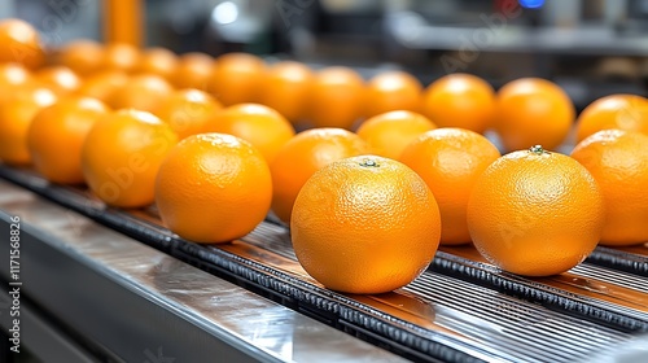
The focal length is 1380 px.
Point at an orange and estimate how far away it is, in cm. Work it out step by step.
Pixel: (364, 226)
Edge pixels: (290, 228), (439, 222)
Apparent size = √((439 − 290)² + (228 − 222)²) = 149 px
Physical size ≈ 7.7 cm
Depth = focal length × physical size / apparent size = 1380 × 7.7 / 149 = 71.3 cm
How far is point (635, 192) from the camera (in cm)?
79.4
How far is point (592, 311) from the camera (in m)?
0.695
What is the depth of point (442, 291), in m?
0.737
